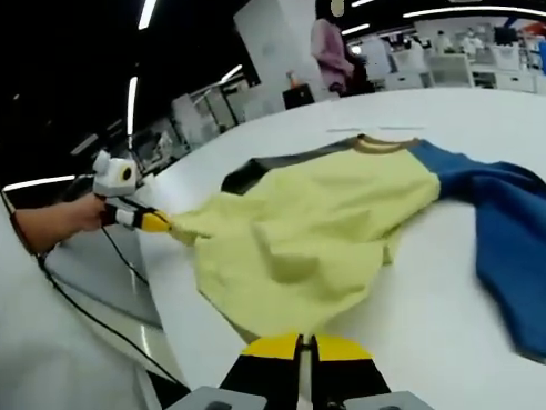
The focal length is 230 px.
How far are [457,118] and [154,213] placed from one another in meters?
0.634

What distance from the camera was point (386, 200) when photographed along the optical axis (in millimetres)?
203

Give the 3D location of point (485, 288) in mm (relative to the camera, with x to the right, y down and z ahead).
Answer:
(145, 55, 104)

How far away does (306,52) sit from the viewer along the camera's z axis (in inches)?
103.09

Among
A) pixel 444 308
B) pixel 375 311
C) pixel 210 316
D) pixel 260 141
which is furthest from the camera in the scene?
pixel 260 141

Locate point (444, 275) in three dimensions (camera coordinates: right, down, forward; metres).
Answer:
(0.123, 0.049, 0.132)

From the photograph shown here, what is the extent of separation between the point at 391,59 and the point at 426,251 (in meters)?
2.655

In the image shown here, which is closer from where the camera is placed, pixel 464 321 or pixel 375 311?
pixel 464 321

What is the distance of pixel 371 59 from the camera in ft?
6.759

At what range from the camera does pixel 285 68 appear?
9.617 feet

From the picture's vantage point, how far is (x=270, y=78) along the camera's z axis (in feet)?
10.741

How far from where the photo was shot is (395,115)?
0.546 meters

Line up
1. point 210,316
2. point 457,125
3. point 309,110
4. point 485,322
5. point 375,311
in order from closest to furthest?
point 485,322
point 375,311
point 210,316
point 457,125
point 309,110

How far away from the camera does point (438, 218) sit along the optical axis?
0.175m

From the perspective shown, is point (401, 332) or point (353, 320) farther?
point (353, 320)

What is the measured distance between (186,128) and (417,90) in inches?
214.77

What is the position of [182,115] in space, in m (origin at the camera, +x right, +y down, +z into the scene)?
(-2.240, -2.209, 5.172)

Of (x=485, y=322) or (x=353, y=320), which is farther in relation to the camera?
(x=353, y=320)

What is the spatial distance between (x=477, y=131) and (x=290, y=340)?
1.567 feet

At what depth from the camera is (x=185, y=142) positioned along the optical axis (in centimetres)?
533.9

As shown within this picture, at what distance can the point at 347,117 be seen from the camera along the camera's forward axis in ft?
2.283

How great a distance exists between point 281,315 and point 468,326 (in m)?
0.124

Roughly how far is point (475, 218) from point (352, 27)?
234.64 inches
